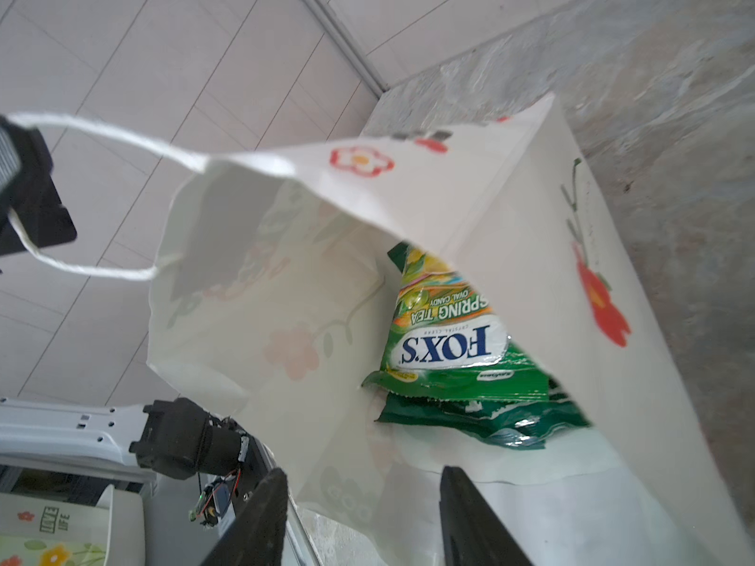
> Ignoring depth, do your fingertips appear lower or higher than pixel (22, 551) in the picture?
Higher.
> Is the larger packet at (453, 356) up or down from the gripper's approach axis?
Down.
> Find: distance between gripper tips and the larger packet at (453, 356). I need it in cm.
About 13.4 centimeters.
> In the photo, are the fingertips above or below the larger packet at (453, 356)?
Below.
